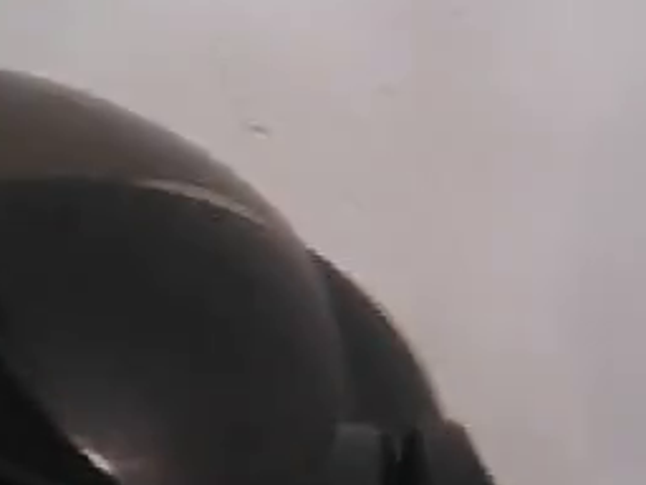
The distance from the camera to the surface at column 417, row 248 is 74 centimetres.
Depth-wise, the surface at column 142, row 44 exceeds the surface at column 521, row 261 by 12 centimetres.
The range from the camera to the surface at column 558, row 405 is 71 centimetres.
The estimated depth of the surface at column 480, row 279 from the camera is 72 centimetres.
Seen from the camera, the surface at column 518, row 337 lies at a depth of 71 centimetres.
In this image, the depth of the surface at column 536, row 266 is roughly 69 centimetres.
The real-world distance between the surface at column 480, row 279 and the surface at column 536, row 266 is approximately 4 centimetres.
